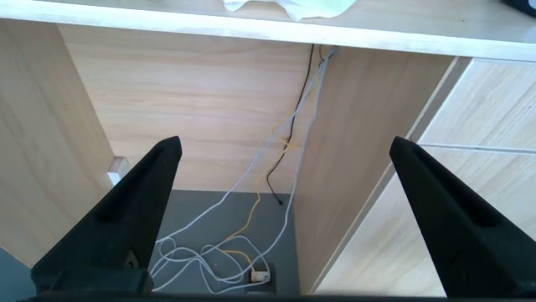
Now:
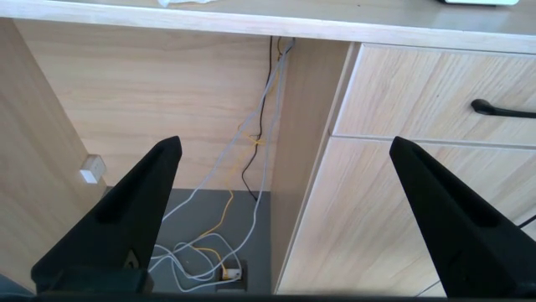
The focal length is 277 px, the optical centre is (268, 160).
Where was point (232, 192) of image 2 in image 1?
[259, 195]
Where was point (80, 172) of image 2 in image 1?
[108, 174]
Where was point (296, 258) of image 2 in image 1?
[343, 262]
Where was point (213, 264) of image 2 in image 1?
[241, 267]
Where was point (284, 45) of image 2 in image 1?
[326, 51]
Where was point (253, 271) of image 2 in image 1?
[281, 273]
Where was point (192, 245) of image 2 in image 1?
[219, 247]
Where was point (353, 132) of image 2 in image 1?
[437, 140]
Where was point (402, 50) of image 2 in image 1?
[511, 64]
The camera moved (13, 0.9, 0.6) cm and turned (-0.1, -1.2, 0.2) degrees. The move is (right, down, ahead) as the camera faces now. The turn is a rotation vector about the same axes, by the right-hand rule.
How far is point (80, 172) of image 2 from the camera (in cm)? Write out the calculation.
Same point in image 1: (108, 174)
Lens distortion: small
With the camera's turn undone = (108, 174) rotated by (0.1, 1.2, -0.2) degrees = (116, 174)
Parallax in x = 116 - 80 = 36 px
Pixels from centre = 116 - 268 = -152 px
Depth = (focal length · move right - pixels from centre · move ahead) / parallax = (277 · 13 - (-152) · 0.6) / 36 = (3601 - (-91.2)) / 36 = 3692.2 / 36 = 102.6 cm
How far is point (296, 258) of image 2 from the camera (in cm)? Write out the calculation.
Same point in image 1: (343, 262)
Lens distortion: small
With the camera's turn undone = (343, 262) rotated by (0.1, 1.2, -0.2) degrees = (350, 262)
Parallax in x = 350 - 296 = 54 px
Pixels from centre = 350 - 268 = 82 px
Depth = (focal length · move right - pixels from centre · move ahead) / parallax = (277 · 13 - 82 · 0.6) / 54 = (3601 - 49.2) / 54 = 3551.8 / 54 = 65.8 cm
